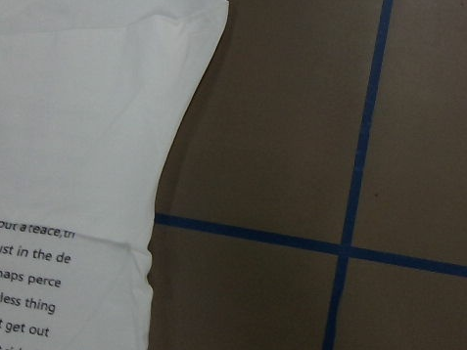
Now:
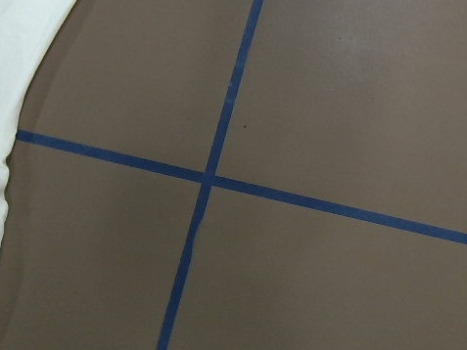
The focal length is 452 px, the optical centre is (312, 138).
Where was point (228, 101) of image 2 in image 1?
[356, 169]
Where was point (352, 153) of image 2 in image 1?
out of view
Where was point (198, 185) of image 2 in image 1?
[335, 257]
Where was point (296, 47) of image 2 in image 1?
[418, 109]
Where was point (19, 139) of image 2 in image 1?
[157, 223]
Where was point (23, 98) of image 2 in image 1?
[157, 182]
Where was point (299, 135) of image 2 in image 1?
[431, 200]
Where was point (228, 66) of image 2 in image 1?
[353, 134]
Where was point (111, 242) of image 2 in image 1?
[256, 321]
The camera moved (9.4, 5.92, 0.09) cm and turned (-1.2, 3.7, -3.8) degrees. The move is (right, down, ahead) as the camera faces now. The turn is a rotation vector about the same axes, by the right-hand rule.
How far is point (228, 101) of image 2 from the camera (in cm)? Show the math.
Match in image 1: (356, 169)
Lens distortion: small
Corrected for the turn = (356, 169) rotated by (1.2, -3.7, 3.8) degrees = (325, 161)
Parallax in x = 325 - 228 = 97 px
Pixels from centre = 325 - 312 = 13 px
Depth = (focal length * move right - pixels from centre * move ahead) / parallax = (452 * 9.4 - 13 * 0.09) / 97 = (4248.8 - 1.17) / 97 = 4247.63 / 97 = 43.8 cm
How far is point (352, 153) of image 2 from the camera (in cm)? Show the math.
Match in image 1: out of view, so can't triangulate
Depth by eye ≈ 43.9 cm
